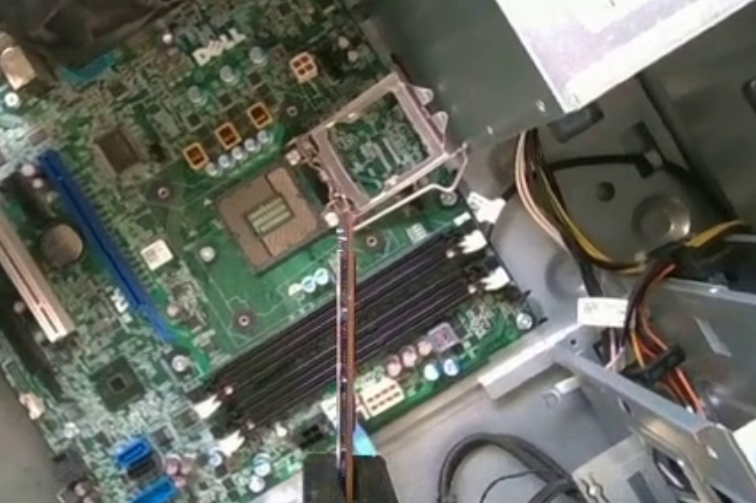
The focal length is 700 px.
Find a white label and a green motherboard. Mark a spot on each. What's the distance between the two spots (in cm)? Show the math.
White label: at (595, 310), depth ≈ 32.3 cm
Green motherboard: at (165, 218), depth ≈ 34.9 cm
Offset in the image plane ≈ 20.8 cm
Depth offset = 34.9 − 32.3 = 2.6 cm
Total distance = √(offset in the image plane² + depth offset²) = √(20.8² + 2.6²) = 21.0 cm
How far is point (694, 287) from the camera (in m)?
0.283
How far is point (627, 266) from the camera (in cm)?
33.1
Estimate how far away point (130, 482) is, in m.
0.356
